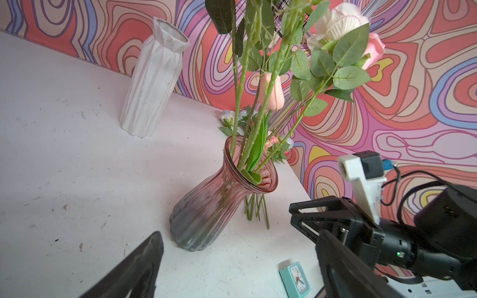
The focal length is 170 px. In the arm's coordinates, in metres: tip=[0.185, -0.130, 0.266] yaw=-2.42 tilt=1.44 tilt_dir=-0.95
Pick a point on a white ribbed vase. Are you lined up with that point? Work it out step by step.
White ribbed vase: pixel (155, 77)
Spot straight below the gripper: below the picture
Gap right in the picture ≈ -0.132 m
Gap up in the picture ≈ 0.296 m
Picture right, in the arm's axes = (cos(yaw), sin(yaw)) = (cos(-2.42), sin(-2.42)) = (-0.751, -0.661)
Picture up, in the arm's axes = (-sin(yaw), cos(yaw)) = (0.661, -0.751)
Move = gap right × picture right + gap up × picture up = -0.132 × (-0.751, -0.661) + 0.296 × (0.661, -0.751) = (0.295, -0.135) m
Goal = tip + move = (0.185, -0.130) + (0.295, -0.135) = (0.480, -0.265) m
Distance to move = √(0.295² + (-0.135)²) = 0.324 m
Lined up (within 0.02 m)? 0.324 ≥ 0.02, so no
